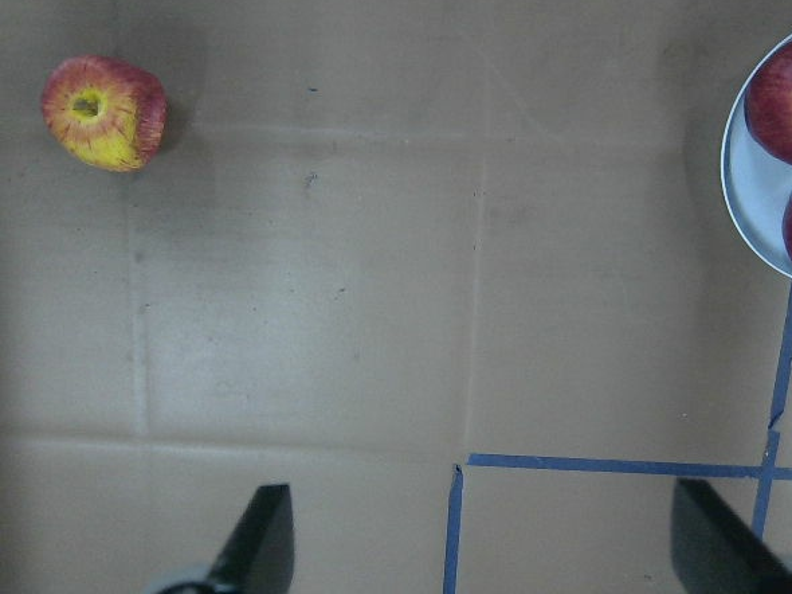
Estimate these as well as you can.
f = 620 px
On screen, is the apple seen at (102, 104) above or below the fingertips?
The apple seen at (102, 104) appears above the fingertips in the image.
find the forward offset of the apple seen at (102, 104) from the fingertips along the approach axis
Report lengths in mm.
Along where the gripper points, the separation between its tips and the apple seen at (102, 104) is 228 mm.
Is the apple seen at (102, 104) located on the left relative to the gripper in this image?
Yes
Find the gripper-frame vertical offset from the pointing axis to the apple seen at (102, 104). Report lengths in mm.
In tool coordinates, the vertical delta from the gripper's pointing axis to the apple seen at (102, 104) is 137 mm up.
